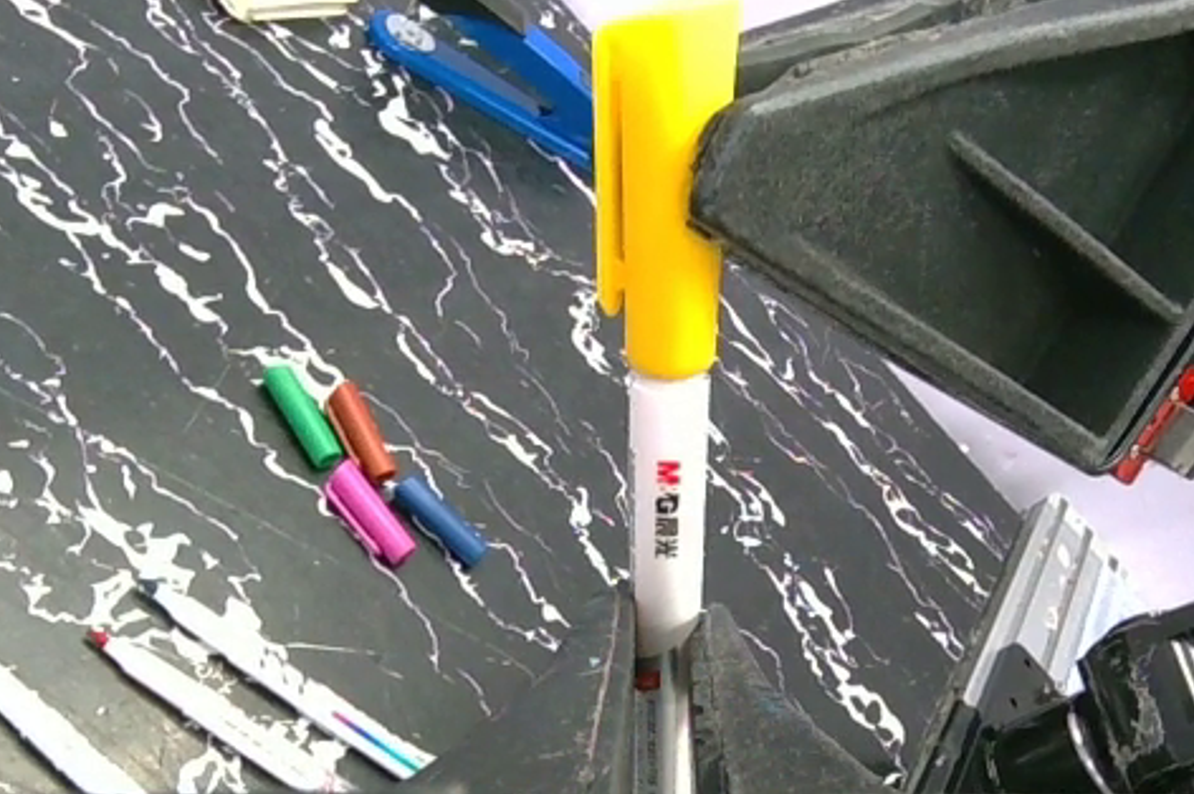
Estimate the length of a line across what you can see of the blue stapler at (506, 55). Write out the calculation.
Actual span ~ 5.3 cm
Edge pixels: (475, 104), (529, 22)
Span in pixels = sqrt((529 - 475)**2 + (104 - 22)**2) = 98 px
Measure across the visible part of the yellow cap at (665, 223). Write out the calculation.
Actual span ~ 3.8 cm
Edge pixels: (665, 8), (665, 378)
Span in pixels = 378 - 8 = 370 px
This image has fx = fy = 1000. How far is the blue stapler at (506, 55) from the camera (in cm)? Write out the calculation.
Depth = focal length * actual span / span in pixels = 1000 * 5.3 / 98 = 54.1 cm
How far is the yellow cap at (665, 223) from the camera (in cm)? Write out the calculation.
Depth = focal length * actual span / span in pixels = 1000 * 3.8 / 370 = 10.3 cm
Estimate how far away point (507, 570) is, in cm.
40.0
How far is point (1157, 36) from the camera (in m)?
0.121
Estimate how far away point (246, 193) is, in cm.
42.1
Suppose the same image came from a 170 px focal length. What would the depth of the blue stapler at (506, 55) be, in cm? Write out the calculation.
Depth = focal length * actual span / span in pixels = 170 * 5.3 / 98 = 9.2 cm
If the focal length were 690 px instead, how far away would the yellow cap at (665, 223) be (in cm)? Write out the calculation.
Depth = focal length * actual span / span in pixels = 690 * 3.8 / 370 = 7.1 cm
